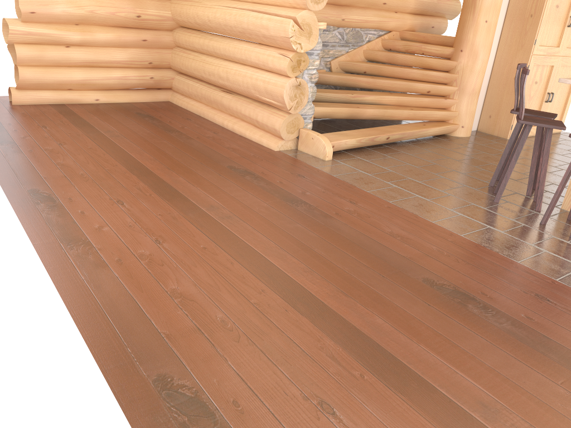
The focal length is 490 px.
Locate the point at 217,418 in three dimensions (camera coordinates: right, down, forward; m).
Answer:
(-0.29, 0.87, 2.11)

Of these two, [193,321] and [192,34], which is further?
[192,34]

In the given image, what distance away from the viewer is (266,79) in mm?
5994

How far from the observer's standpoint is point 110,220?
12.4 feet

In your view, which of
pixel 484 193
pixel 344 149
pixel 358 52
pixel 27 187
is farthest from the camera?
pixel 358 52

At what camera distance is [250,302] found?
2.94 meters

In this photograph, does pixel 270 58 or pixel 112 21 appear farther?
pixel 112 21

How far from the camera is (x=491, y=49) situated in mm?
7867

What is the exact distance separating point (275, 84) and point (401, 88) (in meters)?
2.62

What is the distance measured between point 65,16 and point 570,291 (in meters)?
6.89

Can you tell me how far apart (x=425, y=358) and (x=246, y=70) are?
4739mm

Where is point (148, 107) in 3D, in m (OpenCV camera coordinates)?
(-2.11, -1.63, 7.61)

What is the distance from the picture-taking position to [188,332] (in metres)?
2.63

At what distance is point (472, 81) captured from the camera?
7.57m

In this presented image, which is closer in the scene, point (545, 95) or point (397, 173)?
point (397, 173)

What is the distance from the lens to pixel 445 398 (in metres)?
2.35

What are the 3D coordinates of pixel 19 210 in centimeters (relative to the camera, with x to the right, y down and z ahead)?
(-205, -2, 380)

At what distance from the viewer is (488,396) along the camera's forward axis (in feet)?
7.86

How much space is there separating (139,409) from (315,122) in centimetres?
619

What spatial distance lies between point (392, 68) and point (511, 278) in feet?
16.2

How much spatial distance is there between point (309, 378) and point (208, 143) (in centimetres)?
418

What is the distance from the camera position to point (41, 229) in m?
3.56

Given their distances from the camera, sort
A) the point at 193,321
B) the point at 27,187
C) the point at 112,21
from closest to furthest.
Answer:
1. the point at 193,321
2. the point at 27,187
3. the point at 112,21
